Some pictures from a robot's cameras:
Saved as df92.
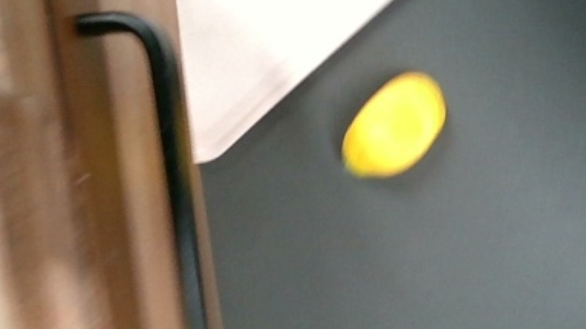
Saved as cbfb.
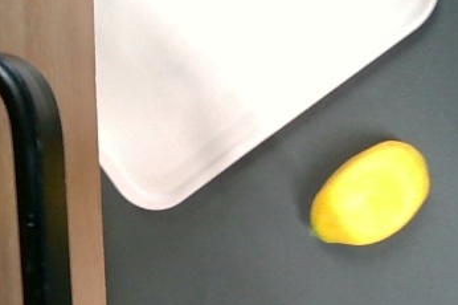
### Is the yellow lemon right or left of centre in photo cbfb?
right

